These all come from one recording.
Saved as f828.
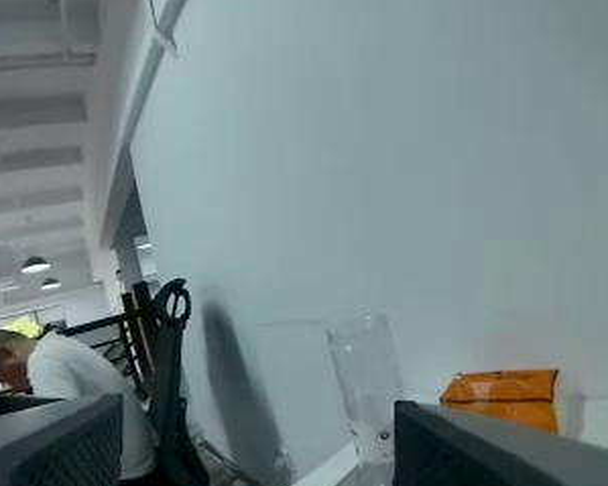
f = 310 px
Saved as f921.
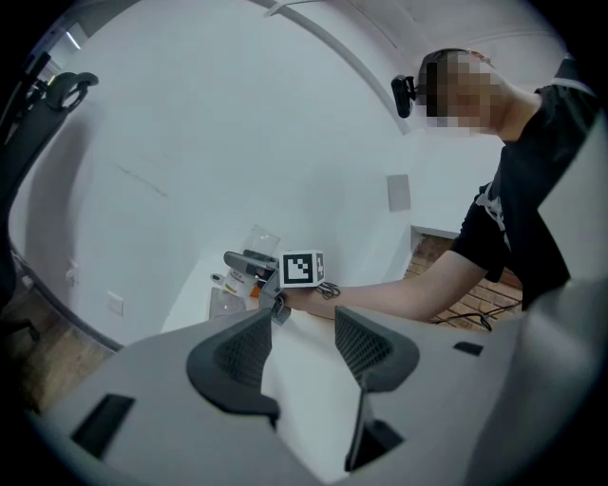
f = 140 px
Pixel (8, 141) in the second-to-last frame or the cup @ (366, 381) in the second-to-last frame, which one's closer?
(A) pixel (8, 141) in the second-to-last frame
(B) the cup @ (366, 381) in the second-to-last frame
(B)

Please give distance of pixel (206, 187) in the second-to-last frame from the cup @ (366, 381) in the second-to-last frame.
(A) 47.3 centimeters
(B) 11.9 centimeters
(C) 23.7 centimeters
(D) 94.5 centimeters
(D)

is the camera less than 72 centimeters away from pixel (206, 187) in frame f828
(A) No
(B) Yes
(A)

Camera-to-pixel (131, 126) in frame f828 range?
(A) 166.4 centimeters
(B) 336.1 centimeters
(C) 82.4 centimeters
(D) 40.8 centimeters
(A)

